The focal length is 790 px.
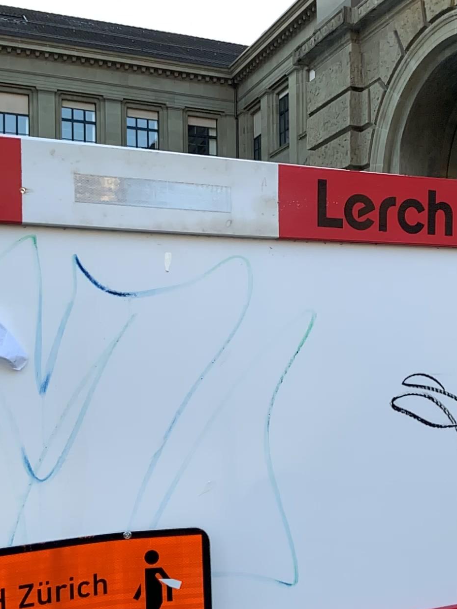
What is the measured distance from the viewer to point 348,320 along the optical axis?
5.46 ft

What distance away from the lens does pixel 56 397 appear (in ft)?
4.70

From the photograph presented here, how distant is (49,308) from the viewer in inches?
56.5

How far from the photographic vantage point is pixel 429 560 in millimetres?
1694

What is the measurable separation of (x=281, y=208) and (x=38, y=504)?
737 mm

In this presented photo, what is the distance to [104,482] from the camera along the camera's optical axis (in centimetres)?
145

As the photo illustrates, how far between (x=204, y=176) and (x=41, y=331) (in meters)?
0.43

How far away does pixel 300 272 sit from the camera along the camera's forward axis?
1.61 meters

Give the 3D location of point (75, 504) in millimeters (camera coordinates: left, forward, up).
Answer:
(279, 1428, -364)

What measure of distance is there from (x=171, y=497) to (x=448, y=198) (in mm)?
883

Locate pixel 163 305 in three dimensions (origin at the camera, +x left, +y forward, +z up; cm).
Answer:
(12, 150, 0)

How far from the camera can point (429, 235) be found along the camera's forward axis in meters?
1.73

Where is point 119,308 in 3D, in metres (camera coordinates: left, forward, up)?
(0.20, 1.48, -0.01)

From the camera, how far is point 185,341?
4.97ft

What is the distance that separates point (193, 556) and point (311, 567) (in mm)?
281

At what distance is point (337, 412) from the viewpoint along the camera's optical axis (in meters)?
1.64
